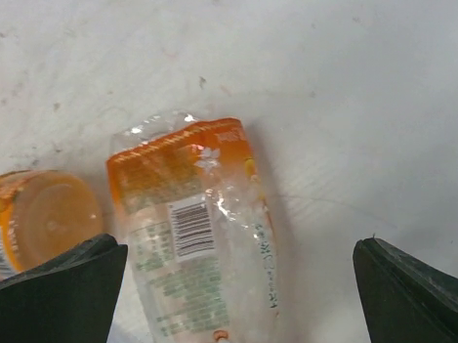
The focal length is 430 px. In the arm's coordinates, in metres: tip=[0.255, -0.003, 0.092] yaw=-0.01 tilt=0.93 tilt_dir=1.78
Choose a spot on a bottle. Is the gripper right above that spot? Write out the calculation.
Bottle: pixel (17, 220)
Going straight down, the gripper lands at: (288, 228)
Error right in the picture ≈ -0.125 m
Error up in the picture ≈ 0.005 m
Picture right, in the arm's axes = (cos(yaw), sin(yaw)) = (cos(-0.01), sin(-0.01)) = (1.000, -0.010)
Picture up, in the arm's axes = (-sin(yaw), cos(yaw)) = (0.010, 1.000)
Move = error right * picture right + error up * picture up = -0.125 * (1.000, -0.010) + 0.005 * (0.010, 1.000) = (-0.125, 0.006) m
Target = tip + move = (0.255, -0.003) + (-0.125, 0.006) = (0.130, 0.003) m
Length of the move = sqrt((-0.125)^2 + 0.006^2) = 0.125 m
Lined up (within 0.02 m)? 0.125 >= 0.02, so no
